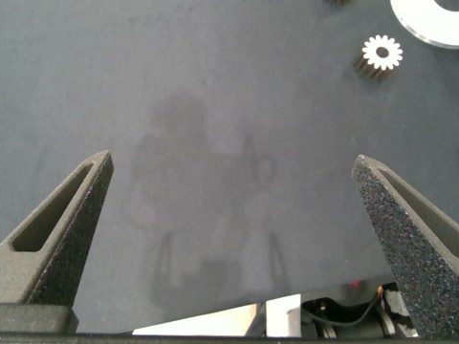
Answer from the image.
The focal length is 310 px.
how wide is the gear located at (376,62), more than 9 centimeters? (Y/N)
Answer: N
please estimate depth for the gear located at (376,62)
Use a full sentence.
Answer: The gear located at (376,62) sits 33.0 centimeters from the camera.
